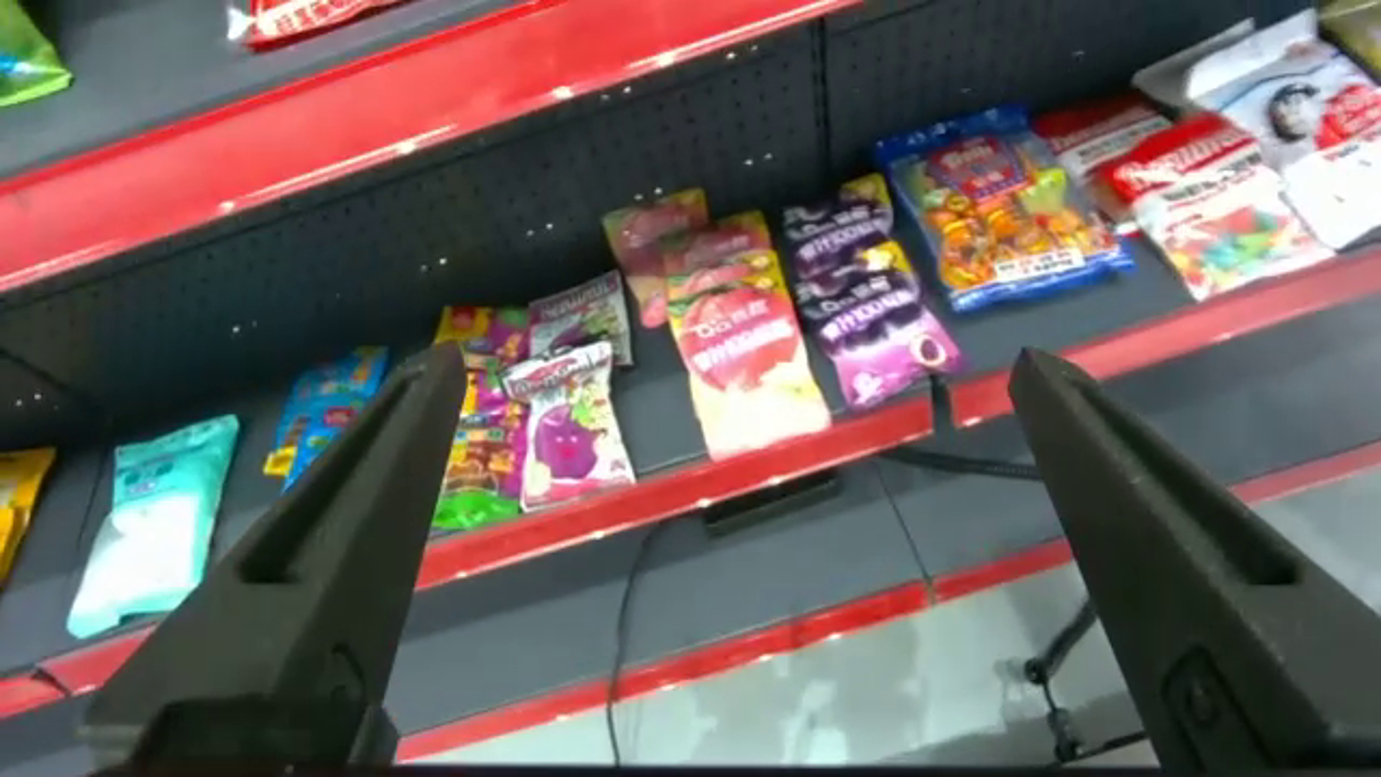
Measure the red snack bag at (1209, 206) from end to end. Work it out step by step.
Physical size: about 16.2 cm
Edges: (1159, 132), (1258, 277)
Size in pixels = sqrt((1258 - 1159)^2 + (277 - 132)^2) = 176 px
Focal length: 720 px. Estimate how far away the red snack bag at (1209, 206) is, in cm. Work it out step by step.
Depth = focal length * physical size / size in pixels = 720 * 16.2 / 176 = 66.3 cm
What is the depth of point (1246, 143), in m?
0.646
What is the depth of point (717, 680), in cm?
97.4
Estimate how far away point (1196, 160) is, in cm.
65.0
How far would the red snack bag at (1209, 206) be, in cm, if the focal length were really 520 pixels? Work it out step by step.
Depth = focal length * physical size / size in pixels = 520 * 16.2 / 176 = 47.9 cm
